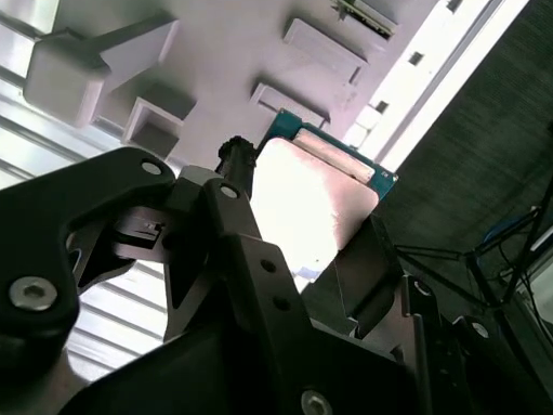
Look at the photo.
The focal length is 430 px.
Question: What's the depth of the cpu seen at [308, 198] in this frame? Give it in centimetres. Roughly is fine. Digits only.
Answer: 15

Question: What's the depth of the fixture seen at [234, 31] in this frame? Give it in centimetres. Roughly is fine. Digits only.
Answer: 29

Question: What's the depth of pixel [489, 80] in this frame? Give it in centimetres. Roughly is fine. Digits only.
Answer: 110

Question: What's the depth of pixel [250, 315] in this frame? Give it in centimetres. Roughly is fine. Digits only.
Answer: 8

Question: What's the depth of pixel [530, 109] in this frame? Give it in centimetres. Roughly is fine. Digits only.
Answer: 113

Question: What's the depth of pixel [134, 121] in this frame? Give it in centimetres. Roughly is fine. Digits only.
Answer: 29

